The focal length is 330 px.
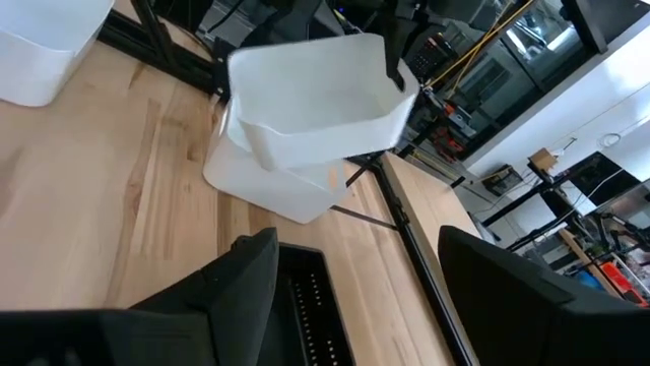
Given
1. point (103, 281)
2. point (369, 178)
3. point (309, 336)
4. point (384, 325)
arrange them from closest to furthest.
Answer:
point (103, 281) → point (309, 336) → point (384, 325) → point (369, 178)

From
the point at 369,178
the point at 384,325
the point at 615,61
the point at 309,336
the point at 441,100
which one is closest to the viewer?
the point at 309,336

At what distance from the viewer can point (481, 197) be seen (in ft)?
12.822

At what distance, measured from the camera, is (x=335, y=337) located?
0.332 metres

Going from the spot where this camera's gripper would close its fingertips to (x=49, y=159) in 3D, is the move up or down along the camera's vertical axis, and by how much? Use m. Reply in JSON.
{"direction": "up", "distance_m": 0.042}

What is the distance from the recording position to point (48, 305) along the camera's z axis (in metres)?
0.247

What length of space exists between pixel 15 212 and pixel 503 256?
0.361 meters

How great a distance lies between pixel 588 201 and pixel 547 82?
1.579m

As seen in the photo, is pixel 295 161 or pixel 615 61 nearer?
pixel 295 161

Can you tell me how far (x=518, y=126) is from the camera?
3.906 meters

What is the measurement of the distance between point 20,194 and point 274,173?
248 millimetres

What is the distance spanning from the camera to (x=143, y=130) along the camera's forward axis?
42.3 cm

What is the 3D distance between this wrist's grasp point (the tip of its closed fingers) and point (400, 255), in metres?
0.570

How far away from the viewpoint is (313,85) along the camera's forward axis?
0.452 meters

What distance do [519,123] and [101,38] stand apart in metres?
4.335

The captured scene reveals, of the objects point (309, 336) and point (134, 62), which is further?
point (134, 62)

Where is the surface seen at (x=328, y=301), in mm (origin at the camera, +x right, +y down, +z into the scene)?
(-2, 127, 354)

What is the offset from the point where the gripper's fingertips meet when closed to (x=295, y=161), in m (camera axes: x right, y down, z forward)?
(-0.051, -0.044, 0.263)

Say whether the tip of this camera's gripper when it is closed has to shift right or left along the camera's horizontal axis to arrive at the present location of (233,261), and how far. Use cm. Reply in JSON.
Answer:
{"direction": "left", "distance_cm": 3.3}

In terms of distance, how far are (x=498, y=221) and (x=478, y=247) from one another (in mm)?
3973

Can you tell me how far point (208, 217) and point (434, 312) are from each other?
0.434 metres

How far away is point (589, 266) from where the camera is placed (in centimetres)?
250.8

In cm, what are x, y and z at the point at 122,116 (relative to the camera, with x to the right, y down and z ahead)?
(-26.6, -8.5, 41.5)

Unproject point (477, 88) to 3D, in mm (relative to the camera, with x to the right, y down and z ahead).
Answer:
(1784, -1143, 3965)

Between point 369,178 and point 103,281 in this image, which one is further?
point 369,178

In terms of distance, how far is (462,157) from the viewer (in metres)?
4.307

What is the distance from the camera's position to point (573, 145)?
3847 mm
